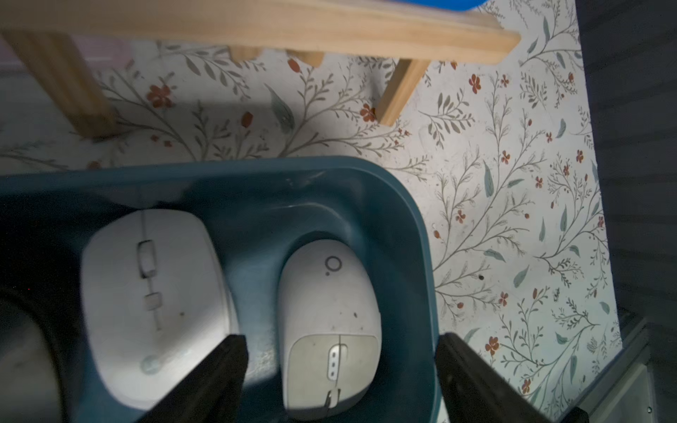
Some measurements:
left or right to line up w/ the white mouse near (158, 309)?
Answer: My answer: left.
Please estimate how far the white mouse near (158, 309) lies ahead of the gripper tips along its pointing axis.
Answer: Approximately 1.6 cm.
